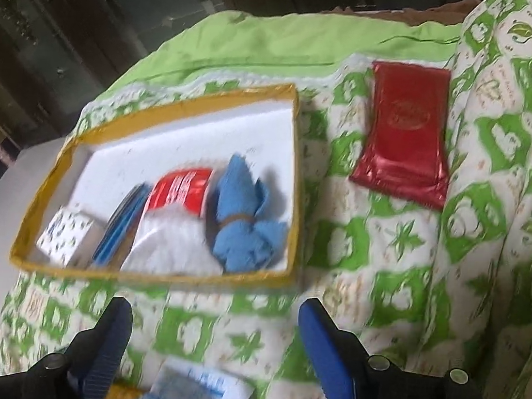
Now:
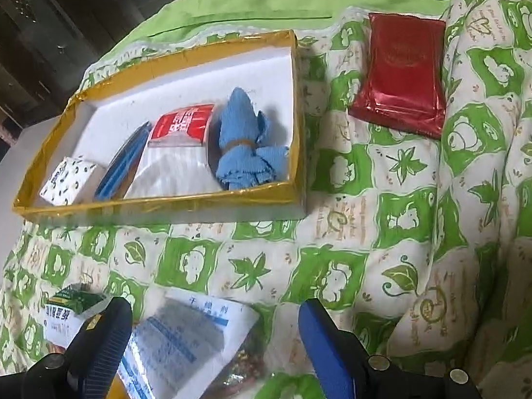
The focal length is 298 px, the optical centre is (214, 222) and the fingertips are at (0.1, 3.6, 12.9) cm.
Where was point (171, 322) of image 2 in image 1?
[169, 397]
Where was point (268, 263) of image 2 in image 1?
[263, 339]
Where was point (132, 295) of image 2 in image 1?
[130, 361]
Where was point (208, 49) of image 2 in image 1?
[206, 101]
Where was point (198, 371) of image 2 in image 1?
out of view
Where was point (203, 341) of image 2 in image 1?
out of view
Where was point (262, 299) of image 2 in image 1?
[257, 373]
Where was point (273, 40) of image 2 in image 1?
[274, 93]
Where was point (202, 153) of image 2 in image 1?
[200, 228]
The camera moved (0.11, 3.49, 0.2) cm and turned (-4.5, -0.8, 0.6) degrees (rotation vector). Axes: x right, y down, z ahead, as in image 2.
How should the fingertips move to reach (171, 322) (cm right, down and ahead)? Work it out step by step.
In image 1: (169, 397)
Lens distortion: too large to triangulate
Estimated depth ≈ 15.8 cm
Right of the camera ≈ -2.4 cm
Down from the camera ≈ 5.6 cm
From the fingertips = (right, down, depth) - fingertips = (-2.4, 5.6, 15.8) - (0.1, 3.6, 12.9) = (-2.5, 2.0, 2.9) cm
Between the fingers? no
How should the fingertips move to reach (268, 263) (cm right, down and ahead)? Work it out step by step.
In image 1: (263, 339)
Lens distortion: too large to triangulate
Estimated depth ≈ 18.1 cm
Right of the camera = (x - centre x) * depth / focal length = (268 - 214) * 18.1 / 298 = 3.3 cm
Down from the camera = (y - centre y) * depth / focal length = (263 - 222) * 18.1 / 298 = 2.5 cm
From the fingertips = (right, down, depth) - fingertips = (3.3, 2.5, 18.1) - (0.1, 3.6, 12.9) = (3.2, -1.1, 5.2) cm
Between the fingers? no
